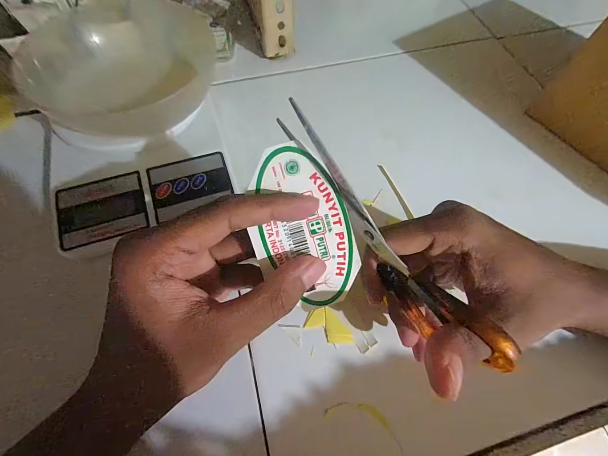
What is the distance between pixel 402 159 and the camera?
18.83 inches

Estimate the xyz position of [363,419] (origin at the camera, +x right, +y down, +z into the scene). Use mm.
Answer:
(41, 132, 196)

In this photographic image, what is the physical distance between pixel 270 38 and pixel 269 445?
0.391m

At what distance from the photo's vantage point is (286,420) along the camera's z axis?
0.639 ft

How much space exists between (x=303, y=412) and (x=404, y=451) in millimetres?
69

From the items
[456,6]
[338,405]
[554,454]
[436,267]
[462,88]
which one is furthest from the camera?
[554,454]

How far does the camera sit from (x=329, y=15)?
459 millimetres

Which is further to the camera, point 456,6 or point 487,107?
point 456,6

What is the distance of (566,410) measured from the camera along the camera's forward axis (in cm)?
19.7

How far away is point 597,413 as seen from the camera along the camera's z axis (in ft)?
0.642

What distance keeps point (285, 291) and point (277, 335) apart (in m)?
0.096

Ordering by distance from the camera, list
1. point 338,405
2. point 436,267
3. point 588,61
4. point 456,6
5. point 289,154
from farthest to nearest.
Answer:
point 456,6 → point 588,61 → point 338,405 → point 436,267 → point 289,154

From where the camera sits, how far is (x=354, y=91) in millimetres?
455

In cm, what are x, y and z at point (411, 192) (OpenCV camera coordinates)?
(18.8, -6.2, 49.6)

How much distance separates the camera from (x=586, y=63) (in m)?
0.271

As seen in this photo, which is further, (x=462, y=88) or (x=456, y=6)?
(x=456, y=6)

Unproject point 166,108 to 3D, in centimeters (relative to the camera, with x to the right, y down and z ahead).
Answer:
(-14.3, -12.4, 29.7)

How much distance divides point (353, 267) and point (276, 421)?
126 millimetres

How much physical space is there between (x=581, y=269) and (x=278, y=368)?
0.662 ft

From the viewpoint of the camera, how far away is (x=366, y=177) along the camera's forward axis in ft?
1.640

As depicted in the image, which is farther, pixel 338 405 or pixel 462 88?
pixel 462 88

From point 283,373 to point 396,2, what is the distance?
56.8cm

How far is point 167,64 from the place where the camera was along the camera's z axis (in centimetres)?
31.7
